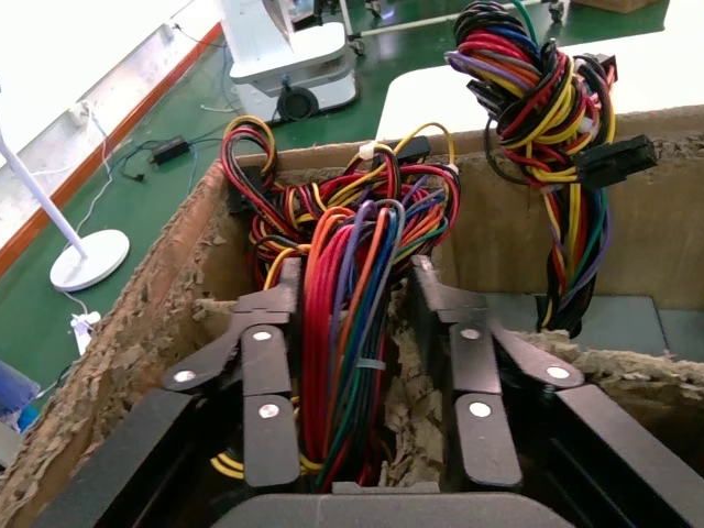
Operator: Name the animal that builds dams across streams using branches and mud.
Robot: The beaver
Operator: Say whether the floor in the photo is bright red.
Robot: No, it's green.
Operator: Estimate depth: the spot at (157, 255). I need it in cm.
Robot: 18.9 centimetres
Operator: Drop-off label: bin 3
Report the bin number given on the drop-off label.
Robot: The drop-off label says bin 3.
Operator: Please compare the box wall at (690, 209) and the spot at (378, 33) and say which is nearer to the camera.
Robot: the box wall at (690, 209)
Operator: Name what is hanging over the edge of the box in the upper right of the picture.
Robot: A bundle of colored wires
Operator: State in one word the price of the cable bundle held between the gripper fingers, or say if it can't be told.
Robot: Unknown
